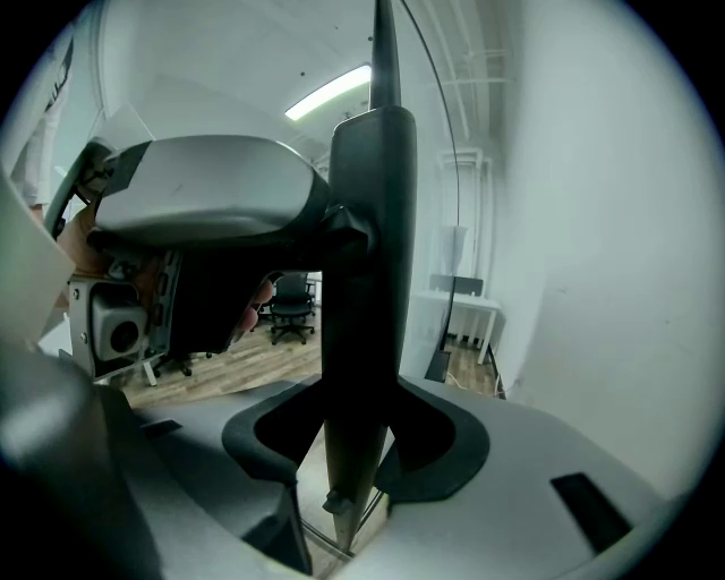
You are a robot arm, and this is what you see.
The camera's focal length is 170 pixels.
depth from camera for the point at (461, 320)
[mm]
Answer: It's 2372 millimeters away.
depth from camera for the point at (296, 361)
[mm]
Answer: It's 1732 millimeters away.
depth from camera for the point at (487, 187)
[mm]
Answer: It's 2048 millimeters away.
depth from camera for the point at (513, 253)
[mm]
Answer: It's 1649 millimeters away.
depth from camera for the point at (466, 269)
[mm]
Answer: It's 2343 millimeters away.
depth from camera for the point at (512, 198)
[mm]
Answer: It's 1651 millimeters away.
